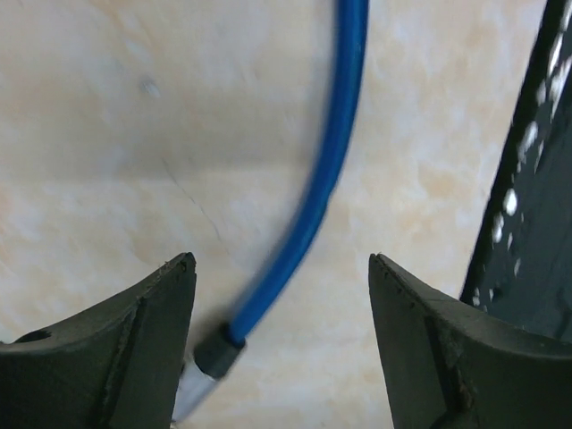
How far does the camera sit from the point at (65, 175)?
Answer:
Roughly 0.177 m.
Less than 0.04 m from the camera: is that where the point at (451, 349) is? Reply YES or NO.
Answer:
NO.
